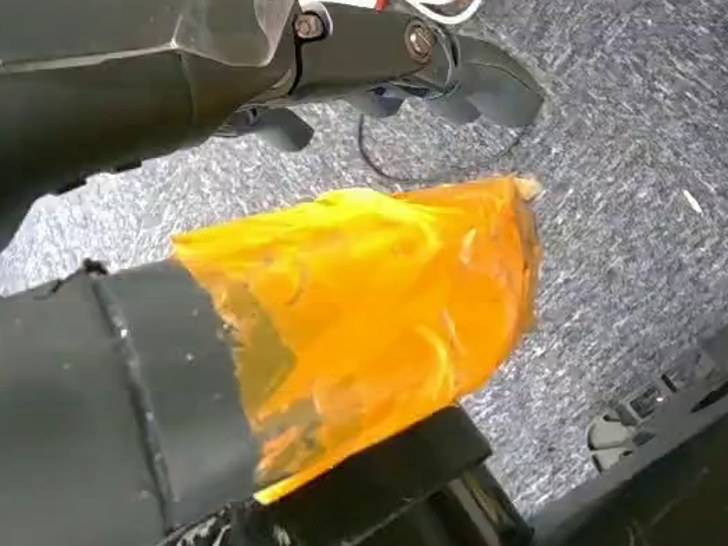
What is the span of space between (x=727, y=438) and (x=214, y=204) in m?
0.94

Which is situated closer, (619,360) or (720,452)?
(720,452)

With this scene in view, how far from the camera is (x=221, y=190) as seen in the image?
99.0 centimetres

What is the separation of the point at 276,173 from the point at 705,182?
1.924 feet

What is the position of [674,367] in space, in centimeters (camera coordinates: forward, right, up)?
(56.1, 30.0, -9.2)

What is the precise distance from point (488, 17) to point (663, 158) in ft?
0.90

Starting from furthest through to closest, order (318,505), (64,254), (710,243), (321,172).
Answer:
(64,254) > (321,172) > (710,243) > (318,505)

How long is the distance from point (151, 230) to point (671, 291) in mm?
882

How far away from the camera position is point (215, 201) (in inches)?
39.19

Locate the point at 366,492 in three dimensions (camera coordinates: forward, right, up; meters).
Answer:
(0.111, 0.001, -0.041)

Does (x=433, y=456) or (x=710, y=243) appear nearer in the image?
(x=433, y=456)

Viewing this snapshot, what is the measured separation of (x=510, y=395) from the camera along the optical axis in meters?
0.67

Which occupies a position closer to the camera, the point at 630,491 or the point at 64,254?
the point at 630,491

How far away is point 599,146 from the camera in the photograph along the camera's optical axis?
61.0cm

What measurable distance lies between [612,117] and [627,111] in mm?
16

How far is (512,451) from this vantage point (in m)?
0.68

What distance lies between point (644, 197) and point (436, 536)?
0.55 m

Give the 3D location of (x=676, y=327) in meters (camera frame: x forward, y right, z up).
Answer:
(0.561, 0.301, -0.053)

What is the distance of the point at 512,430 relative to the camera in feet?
2.21

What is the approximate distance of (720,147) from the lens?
540 mm

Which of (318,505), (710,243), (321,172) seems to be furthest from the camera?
(321,172)

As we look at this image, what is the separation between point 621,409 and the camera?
22.75 inches

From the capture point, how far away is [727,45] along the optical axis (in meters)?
0.54
